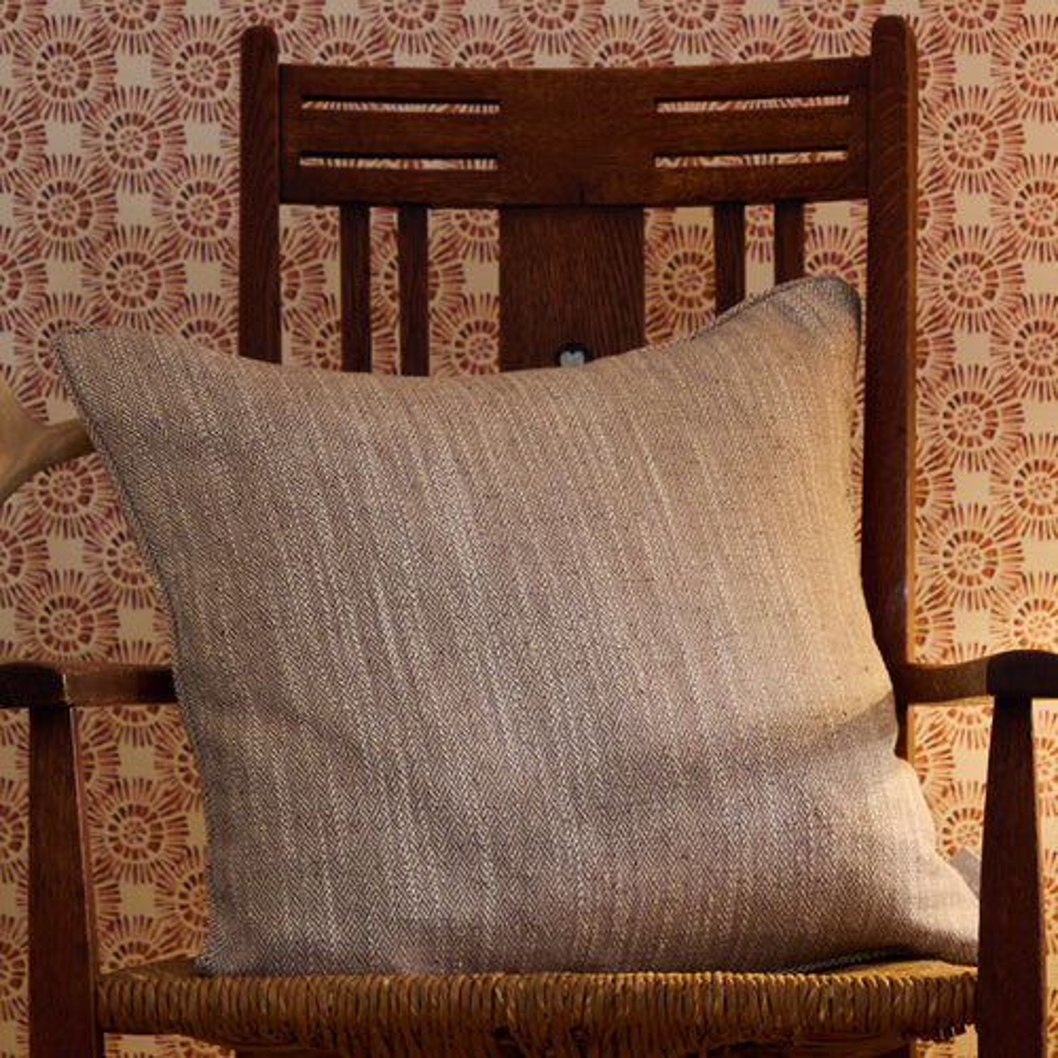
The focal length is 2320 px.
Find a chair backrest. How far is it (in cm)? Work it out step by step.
Pixel: (595, 208)
Edges: (246, 132), (913, 278)
Apparent span = √((913 - 246)² + (278 - 132)²) = 683 px
Actual span ≈ 50.6 cm
Distance = focal length × actual span / apparent span = 2320 × 50.6 / 683 = 171.9 cm
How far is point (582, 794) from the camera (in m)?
1.34
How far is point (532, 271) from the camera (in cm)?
173.4
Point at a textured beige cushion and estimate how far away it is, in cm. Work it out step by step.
Pixel: (527, 654)
Edges: (121, 496), (972, 902)
Apparent span = √((972 - 121)² + (902 - 496)²) = 943 px
Actual span ≈ 55.9 cm
Distance = focal length × actual span / apparent span = 2320 × 55.9 / 943 = 137.5 cm
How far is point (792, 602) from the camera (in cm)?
142.3
